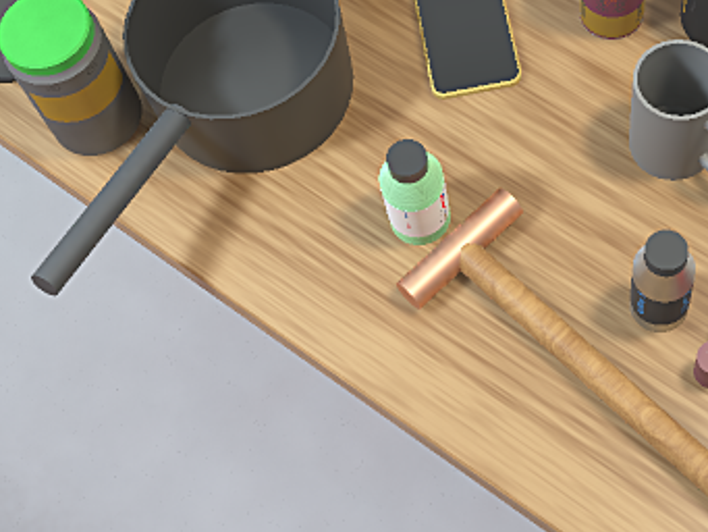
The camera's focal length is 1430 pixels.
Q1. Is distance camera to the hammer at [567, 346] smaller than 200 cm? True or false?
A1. True.

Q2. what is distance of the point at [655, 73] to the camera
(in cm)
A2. 107.5

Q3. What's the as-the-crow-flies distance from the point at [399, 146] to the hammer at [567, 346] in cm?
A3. 18.9

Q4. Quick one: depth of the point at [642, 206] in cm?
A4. 109.9

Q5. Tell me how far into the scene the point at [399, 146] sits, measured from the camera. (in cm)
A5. 103.4

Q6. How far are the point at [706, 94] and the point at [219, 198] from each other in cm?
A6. 39.4

